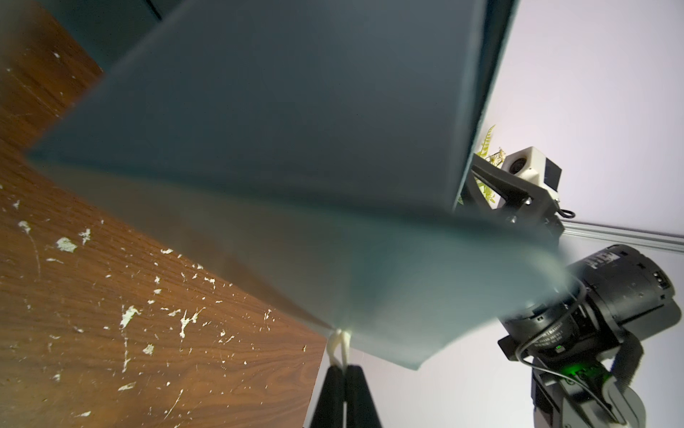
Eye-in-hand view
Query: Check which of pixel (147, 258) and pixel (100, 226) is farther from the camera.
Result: pixel (147, 258)
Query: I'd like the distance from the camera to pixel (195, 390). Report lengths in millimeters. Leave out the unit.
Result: 263
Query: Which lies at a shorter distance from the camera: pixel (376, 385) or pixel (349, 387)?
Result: pixel (349, 387)
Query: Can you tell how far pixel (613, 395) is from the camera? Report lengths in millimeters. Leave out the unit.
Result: 185
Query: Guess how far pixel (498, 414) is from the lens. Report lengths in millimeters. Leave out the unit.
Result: 571
